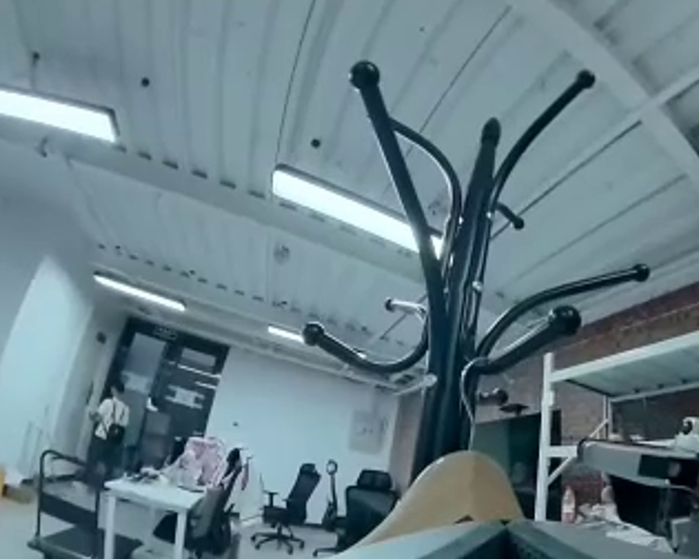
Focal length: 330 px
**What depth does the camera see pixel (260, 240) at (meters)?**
3.3

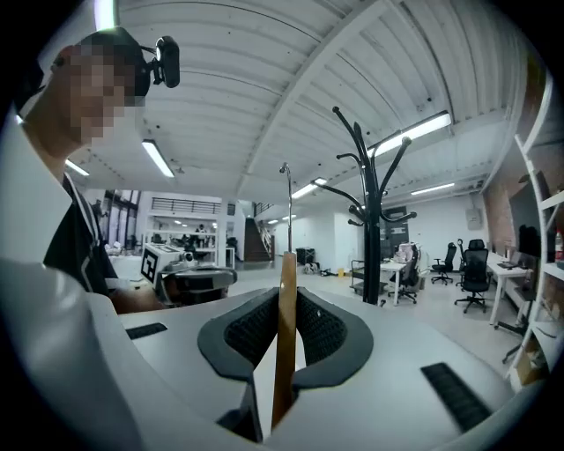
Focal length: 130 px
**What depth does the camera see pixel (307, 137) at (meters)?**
1.9

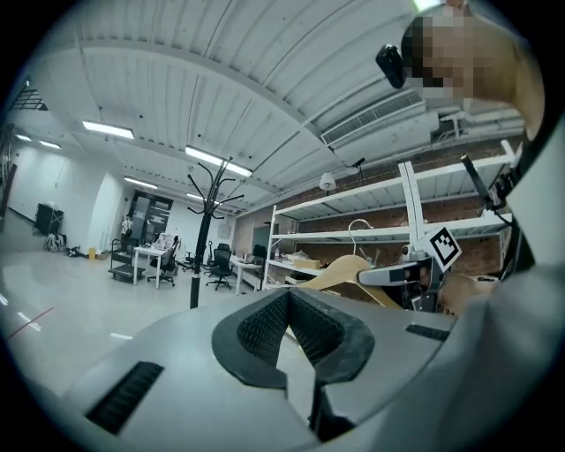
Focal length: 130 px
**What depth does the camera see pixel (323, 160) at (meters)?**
2.3

